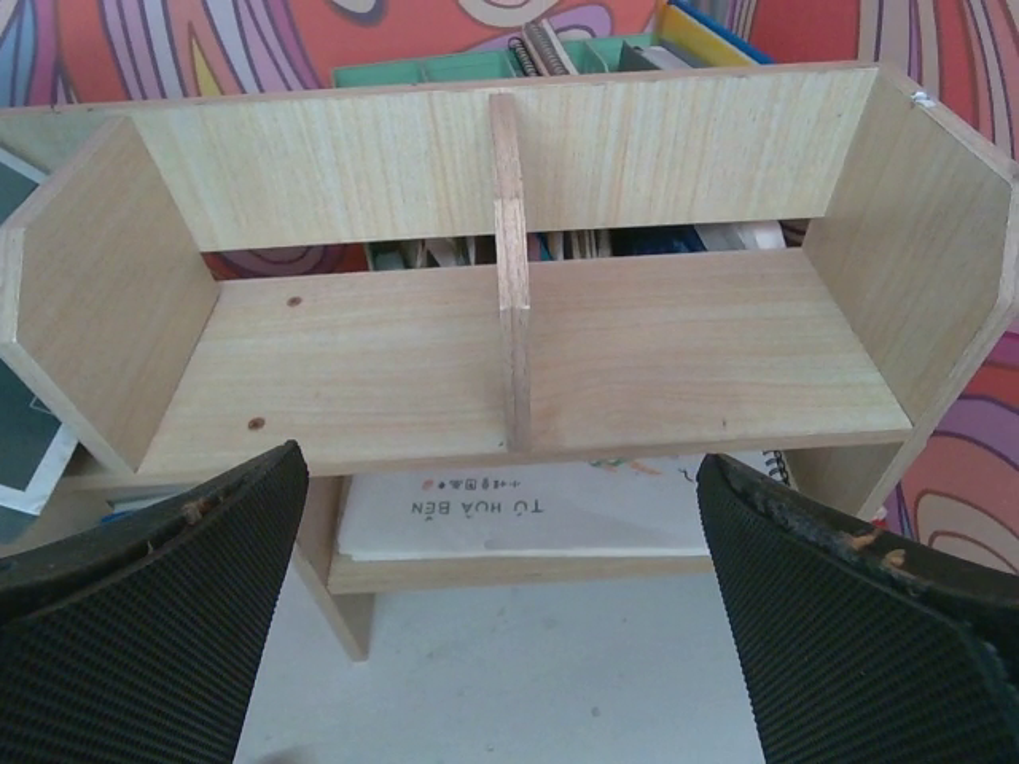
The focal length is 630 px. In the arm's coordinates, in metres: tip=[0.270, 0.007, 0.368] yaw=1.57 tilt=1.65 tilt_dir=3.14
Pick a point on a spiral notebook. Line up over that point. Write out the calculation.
Spiral notebook: pixel (610, 508)
Spot straight below the gripper: (519, 657)
Gap right in the picture ≈ 0.054 m
Gap up in the picture ≈ 0.133 m
Picture right, in the arm's axes = (cos(yaw), sin(yaw)) = (cos(1.57), sin(1.57)) = (0.001, 1.000)
Picture up, in the arm's axes = (-sin(yaw), cos(yaw)) = (-1.000, 0.001)
Move = gap right · picture right + gap up · picture up = 0.054 · (0.001, 1.000) + 0.133 · (-1.000, 0.001) = (-0.133, 0.054) m
Goal = tip + move = (0.270, 0.007) + (-0.133, 0.054) = (0.137, 0.061) m
Distance to move = √((-0.133)² + 0.054²) = 0.144 m
Lined up before the move (within 0.02 m)? 0.144 ≥ 0.02, so no
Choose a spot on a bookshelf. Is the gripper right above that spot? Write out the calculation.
Bookshelf: pixel (830, 350)
Spot straight below the gripper: (519, 657)
Gap right in the picture ≈ 0.164 m
Gap up in the picture ≈ 0.154 m
Picture right, in the arm's axes = (cos(yaw), sin(yaw)) = (cos(1.57), sin(1.57)) = (0.001, 1.000)
Picture up, in the arm's axes = (-sin(yaw), cos(yaw)) = (-1.000, 0.001)
Move = gap right · picture right + gap up · picture up = 0.164 · (0.001, 1.000) + 0.154 · (-1.000, 0.001) = (-0.154, 0.164) m
Goal = tip + move = (0.270, 0.007) + (-0.154, 0.164) = (0.116, 0.171) m
Distance to move = √((-0.154)² + 0.164²) = 0.225 m
Lined up (within 0.02 m)? 0.225 ≥ 0.02, so no
